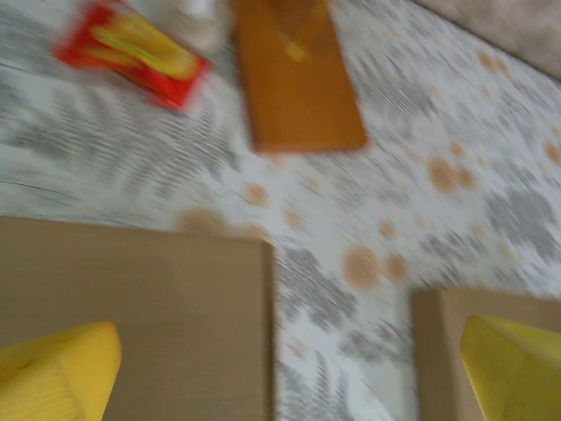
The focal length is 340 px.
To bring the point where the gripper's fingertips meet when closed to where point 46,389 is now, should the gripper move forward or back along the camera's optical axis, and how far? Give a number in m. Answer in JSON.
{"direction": "back", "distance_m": 0.025}

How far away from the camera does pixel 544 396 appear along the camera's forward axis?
0.214ft

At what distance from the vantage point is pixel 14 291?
0.163 m

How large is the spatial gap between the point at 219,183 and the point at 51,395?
0.700ft

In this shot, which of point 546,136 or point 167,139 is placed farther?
point 546,136

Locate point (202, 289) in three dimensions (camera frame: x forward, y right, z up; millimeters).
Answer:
(203, -48, -47)

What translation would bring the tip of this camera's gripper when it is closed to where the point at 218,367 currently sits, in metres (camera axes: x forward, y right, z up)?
(0.097, -0.038, -0.054)

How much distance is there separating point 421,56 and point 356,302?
13.72 inches

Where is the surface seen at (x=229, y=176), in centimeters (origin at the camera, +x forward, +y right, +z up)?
(28.0, -4.4, 2.8)

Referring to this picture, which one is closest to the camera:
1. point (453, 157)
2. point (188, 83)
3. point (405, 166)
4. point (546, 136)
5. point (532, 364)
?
point (532, 364)

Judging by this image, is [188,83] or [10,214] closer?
[10,214]

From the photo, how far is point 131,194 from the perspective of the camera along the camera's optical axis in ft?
0.796

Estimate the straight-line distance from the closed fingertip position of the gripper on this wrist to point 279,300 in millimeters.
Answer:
177

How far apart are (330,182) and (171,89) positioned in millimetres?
160

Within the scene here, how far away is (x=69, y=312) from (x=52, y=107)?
0.492 ft

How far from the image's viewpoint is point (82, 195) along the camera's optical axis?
9.00 inches

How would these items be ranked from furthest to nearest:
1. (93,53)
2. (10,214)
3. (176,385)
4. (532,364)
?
(93,53), (10,214), (176,385), (532,364)

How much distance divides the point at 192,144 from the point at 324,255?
145 millimetres

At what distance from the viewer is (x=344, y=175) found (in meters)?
0.334

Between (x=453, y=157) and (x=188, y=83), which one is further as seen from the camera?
(x=453, y=157)

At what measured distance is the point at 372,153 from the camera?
0.360 m

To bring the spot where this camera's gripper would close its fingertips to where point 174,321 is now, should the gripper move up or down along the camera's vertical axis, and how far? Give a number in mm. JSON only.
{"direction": "down", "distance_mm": 27}

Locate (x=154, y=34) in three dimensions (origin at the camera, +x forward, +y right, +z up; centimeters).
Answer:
(25.1, -9.6, 13.1)

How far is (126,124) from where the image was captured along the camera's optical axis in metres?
0.255

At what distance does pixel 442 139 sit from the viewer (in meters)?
0.421

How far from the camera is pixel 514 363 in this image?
73 millimetres

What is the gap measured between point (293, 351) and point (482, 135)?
0.395 m
